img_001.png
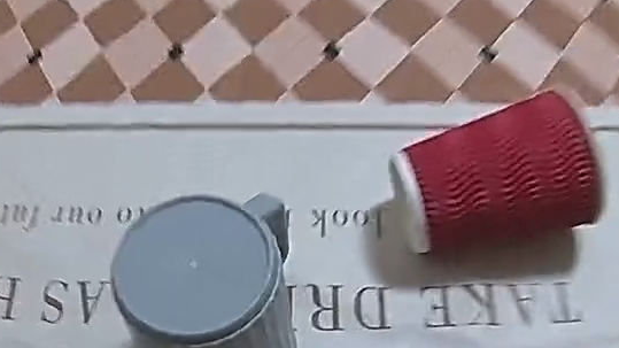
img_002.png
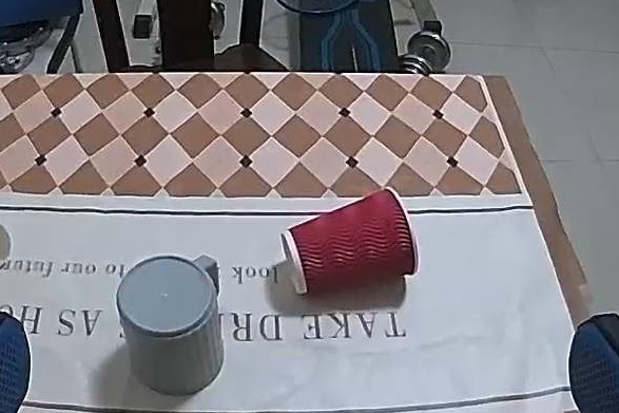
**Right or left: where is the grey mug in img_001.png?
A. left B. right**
A

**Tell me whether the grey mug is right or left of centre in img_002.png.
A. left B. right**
A

